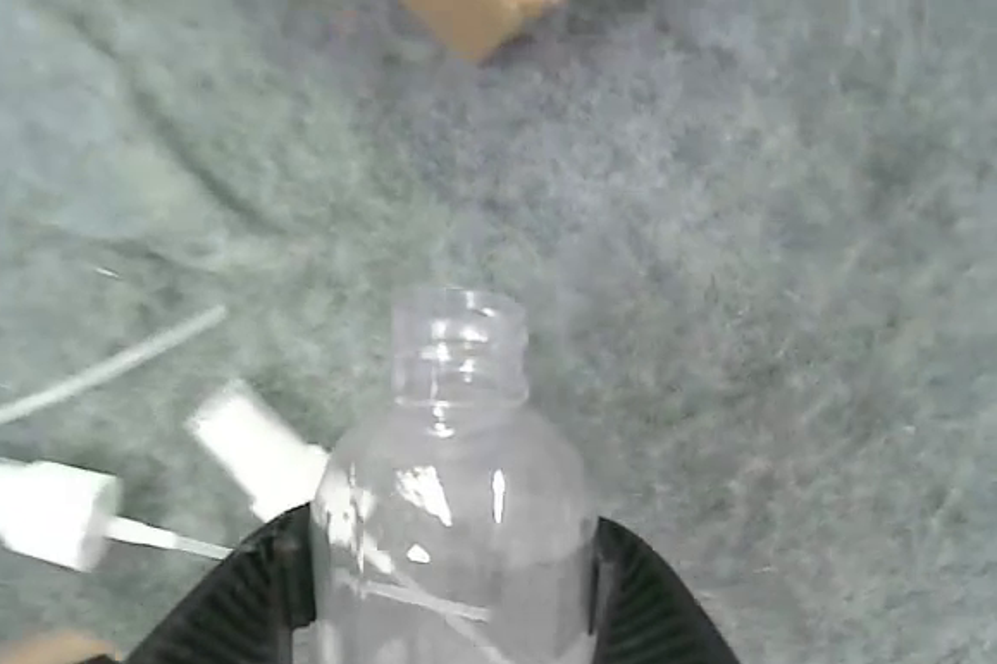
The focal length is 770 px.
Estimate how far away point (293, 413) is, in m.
0.199
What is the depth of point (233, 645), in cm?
10.2
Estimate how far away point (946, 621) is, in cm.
23.7
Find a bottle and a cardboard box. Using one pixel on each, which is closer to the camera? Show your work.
Bottle: at (455, 516), depth ≈ 11.8 cm
Cardboard box: at (474, 26), depth ≈ 18.0 cm
Depths: 11.8 < 18.0
Closer: bottle
